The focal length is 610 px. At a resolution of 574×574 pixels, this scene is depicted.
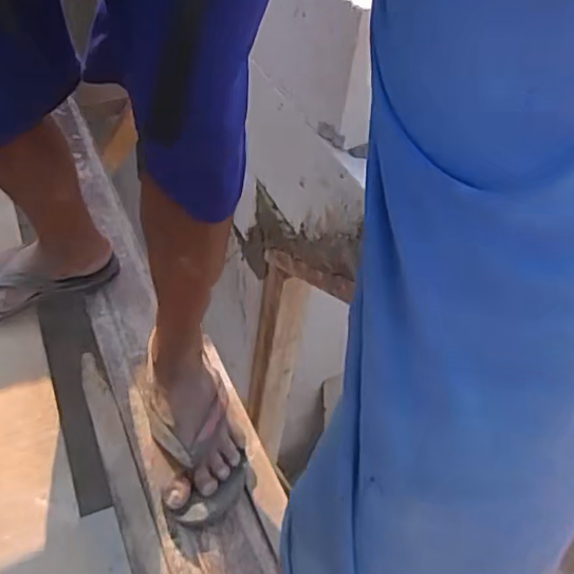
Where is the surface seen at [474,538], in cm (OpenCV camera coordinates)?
(5.4, 7.1, 21.1)

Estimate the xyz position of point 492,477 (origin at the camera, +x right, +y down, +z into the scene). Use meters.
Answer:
(0.058, 0.052, 0.203)

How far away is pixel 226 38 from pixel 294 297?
26.28 inches

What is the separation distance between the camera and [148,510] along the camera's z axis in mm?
719

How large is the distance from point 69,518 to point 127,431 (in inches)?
4.33

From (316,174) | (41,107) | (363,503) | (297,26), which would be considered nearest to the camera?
(363,503)

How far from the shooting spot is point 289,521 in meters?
0.271

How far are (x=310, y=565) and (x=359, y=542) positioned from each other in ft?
0.105

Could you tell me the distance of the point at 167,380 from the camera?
0.734 metres

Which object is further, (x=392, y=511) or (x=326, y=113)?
(x=326, y=113)

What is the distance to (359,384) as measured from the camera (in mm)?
225

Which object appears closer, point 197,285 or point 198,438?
point 197,285

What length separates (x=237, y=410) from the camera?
77.0 centimetres

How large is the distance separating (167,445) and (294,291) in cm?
41.2

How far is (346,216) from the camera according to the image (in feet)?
2.494

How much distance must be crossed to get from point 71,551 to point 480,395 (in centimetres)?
60.9

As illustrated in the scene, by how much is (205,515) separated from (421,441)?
0.556 metres

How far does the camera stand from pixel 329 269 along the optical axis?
840mm

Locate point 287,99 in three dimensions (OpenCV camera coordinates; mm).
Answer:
(-3, -255, 796)

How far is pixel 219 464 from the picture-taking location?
0.728 metres

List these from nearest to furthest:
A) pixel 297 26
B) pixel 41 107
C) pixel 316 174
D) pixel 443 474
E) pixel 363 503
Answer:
pixel 443 474 → pixel 363 503 → pixel 41 107 → pixel 297 26 → pixel 316 174

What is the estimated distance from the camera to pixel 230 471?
73.8 cm

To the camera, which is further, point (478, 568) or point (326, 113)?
point (326, 113)
